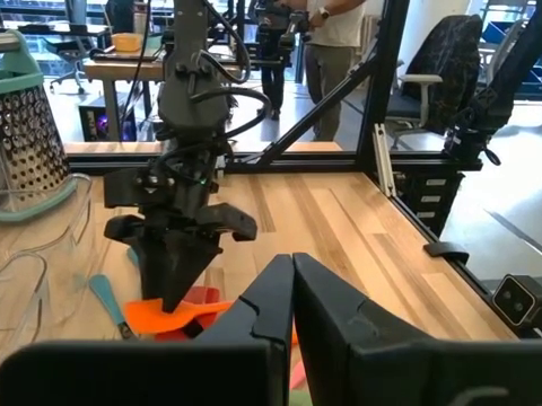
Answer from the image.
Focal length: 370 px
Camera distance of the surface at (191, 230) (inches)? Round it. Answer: 14 inches.
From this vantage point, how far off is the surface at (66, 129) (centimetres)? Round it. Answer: 285 centimetres.
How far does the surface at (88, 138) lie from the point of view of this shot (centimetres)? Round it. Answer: 227 centimetres.
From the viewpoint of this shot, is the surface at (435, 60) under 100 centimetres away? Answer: No.
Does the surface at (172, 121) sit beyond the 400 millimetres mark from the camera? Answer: No.
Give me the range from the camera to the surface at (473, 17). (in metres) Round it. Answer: 2.15 metres.
